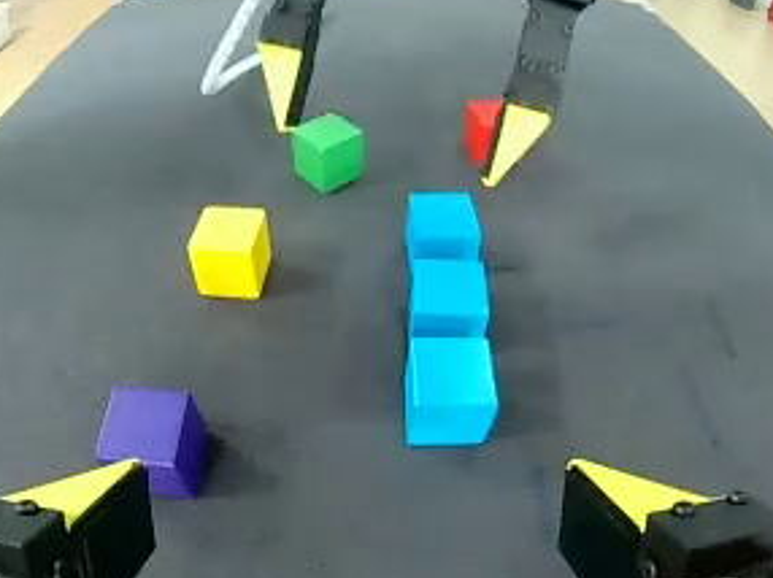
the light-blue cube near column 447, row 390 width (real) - 3.1 centimetres
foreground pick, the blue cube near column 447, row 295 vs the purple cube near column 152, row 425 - The purple cube
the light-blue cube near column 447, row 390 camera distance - 19.5 centimetres
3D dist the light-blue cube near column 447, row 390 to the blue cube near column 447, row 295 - 4.6 centimetres
